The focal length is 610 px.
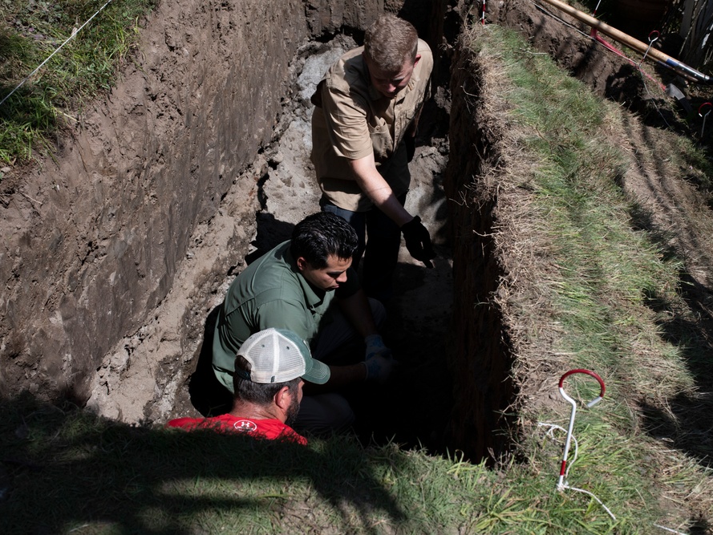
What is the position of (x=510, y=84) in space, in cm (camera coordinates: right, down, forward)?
(111, -132, 442)

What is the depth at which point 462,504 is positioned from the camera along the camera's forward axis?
2.09 metres

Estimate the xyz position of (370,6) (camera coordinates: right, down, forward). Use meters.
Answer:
(0.15, -2.75, 6.44)

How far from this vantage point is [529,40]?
541 cm

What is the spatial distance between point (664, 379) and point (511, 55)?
310 cm

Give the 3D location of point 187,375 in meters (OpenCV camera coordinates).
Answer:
(-1.10, 0.70, 3.98)

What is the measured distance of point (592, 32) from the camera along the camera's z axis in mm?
5455

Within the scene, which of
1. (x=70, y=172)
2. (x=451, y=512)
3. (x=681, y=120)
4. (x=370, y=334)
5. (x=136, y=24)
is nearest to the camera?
(x=451, y=512)

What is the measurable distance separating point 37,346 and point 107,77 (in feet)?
4.61

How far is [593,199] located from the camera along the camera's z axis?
3.65 meters

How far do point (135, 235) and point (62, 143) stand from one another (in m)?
0.68

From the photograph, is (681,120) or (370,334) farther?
(681,120)

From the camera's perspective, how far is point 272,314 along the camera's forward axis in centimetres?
328

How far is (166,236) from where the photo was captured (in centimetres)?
368

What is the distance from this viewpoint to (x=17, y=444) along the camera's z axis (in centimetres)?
218

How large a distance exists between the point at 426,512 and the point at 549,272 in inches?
55.9

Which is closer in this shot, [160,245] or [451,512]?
[451,512]

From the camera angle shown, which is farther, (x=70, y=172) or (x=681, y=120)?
(x=681, y=120)

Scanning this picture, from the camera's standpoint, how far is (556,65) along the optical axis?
524cm

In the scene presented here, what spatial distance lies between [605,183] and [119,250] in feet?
9.59

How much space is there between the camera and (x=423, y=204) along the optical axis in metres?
5.97

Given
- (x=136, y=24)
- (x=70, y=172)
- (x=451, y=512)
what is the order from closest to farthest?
1. (x=451, y=512)
2. (x=70, y=172)
3. (x=136, y=24)

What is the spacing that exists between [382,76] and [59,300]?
1.94 m
